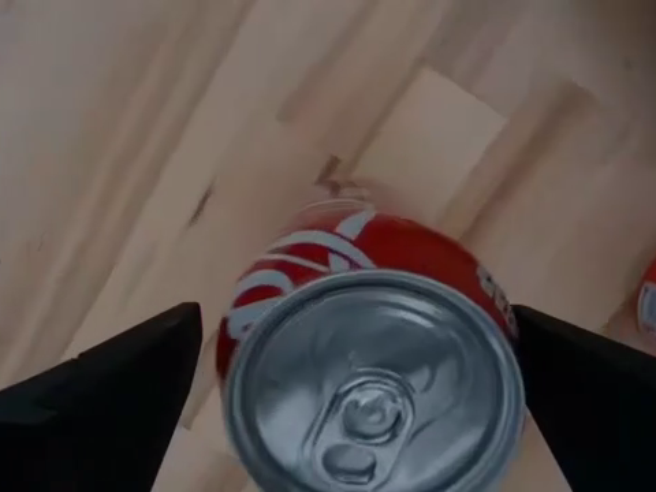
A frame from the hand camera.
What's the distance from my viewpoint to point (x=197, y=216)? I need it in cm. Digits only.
19.2

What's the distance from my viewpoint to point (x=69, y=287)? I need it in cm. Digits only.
19.9

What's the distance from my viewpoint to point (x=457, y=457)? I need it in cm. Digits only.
8.6

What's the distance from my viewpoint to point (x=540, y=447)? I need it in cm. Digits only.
21.5

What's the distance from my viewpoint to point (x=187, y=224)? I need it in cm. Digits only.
19.3

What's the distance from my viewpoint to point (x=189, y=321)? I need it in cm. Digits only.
9.6

